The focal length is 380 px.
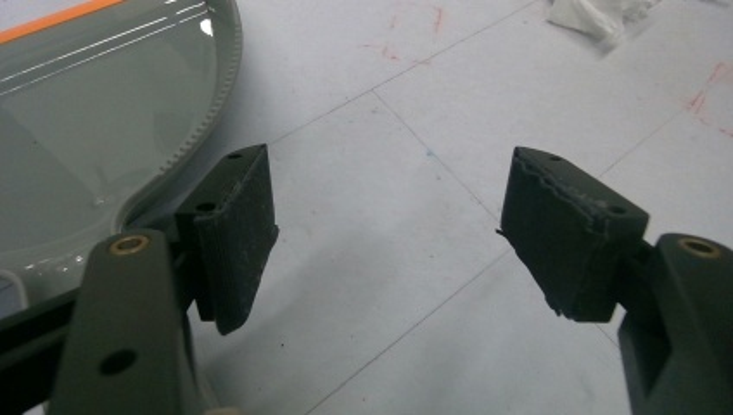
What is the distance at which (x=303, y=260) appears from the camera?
0.456 ft

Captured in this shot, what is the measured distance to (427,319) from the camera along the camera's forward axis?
131 mm

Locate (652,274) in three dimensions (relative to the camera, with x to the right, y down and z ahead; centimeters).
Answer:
(5.3, 1.2, 6.9)

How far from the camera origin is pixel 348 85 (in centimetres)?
17.6

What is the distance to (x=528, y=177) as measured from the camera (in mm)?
95

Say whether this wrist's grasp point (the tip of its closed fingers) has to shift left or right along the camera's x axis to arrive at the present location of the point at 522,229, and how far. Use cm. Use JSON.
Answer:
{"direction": "right", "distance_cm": 3.7}

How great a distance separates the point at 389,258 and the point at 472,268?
1.22 inches

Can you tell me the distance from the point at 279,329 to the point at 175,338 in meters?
0.075

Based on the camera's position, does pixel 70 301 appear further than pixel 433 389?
No

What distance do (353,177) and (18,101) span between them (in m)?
0.150

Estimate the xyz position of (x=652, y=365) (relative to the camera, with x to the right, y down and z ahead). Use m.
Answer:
(0.049, 0.027, 0.064)

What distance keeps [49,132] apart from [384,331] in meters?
0.160

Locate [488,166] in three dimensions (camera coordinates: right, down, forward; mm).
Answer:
(51, -17, 159)

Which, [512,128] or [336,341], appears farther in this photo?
[512,128]

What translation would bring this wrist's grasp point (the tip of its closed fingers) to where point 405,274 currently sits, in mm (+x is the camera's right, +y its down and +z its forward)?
(9, 29, 30)

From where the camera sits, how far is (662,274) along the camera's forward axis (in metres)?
0.066

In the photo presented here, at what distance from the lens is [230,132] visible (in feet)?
0.532

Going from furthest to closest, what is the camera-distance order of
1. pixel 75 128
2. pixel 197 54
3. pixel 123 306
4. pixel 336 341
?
1. pixel 197 54
2. pixel 75 128
3. pixel 336 341
4. pixel 123 306

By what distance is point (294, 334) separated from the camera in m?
0.127

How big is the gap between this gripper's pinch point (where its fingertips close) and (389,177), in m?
0.048

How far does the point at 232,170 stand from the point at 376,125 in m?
0.089

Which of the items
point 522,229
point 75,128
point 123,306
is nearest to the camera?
point 123,306

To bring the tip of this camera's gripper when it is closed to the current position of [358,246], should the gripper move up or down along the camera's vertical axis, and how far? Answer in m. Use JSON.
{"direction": "down", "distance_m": 0.019}

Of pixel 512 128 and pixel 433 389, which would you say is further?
pixel 512 128

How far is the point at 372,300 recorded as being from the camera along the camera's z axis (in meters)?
0.133

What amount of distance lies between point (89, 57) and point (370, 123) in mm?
136

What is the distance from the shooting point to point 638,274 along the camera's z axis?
0.073m
